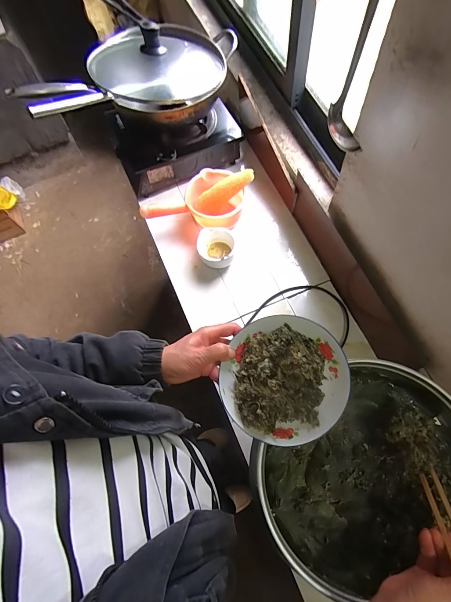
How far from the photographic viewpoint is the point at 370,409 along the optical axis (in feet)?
1.485

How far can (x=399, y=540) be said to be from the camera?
32.9 centimetres

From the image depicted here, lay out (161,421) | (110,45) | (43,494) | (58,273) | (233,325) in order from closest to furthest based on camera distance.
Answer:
(43,494) → (161,421) → (233,325) → (110,45) → (58,273)

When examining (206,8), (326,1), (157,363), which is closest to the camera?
(157,363)

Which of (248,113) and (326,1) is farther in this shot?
(248,113)

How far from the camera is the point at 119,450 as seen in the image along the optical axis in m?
0.255

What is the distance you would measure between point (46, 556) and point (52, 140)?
2.037 metres

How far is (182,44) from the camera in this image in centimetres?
96.0

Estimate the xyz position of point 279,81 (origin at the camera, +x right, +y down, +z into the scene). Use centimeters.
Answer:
(17.3, -60.6, 96.3)

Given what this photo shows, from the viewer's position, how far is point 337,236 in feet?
2.937

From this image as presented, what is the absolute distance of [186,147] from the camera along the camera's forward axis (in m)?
0.977

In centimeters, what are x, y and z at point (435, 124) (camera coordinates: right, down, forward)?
(30.9, -24.5, 44.3)

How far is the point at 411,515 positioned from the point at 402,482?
0.051m

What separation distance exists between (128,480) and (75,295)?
1.672 metres

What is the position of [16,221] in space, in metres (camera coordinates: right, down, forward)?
(-1.171, -0.395, 1.918)

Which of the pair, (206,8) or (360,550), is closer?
(360,550)

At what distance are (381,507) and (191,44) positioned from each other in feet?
3.941

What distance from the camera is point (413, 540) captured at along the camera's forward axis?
12.41 inches

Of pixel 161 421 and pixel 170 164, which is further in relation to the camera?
pixel 170 164

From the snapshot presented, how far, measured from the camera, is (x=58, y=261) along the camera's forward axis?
1.830m

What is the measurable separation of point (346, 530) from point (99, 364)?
0.450 meters

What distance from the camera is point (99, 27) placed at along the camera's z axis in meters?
1.495

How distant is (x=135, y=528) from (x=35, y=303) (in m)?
1.827
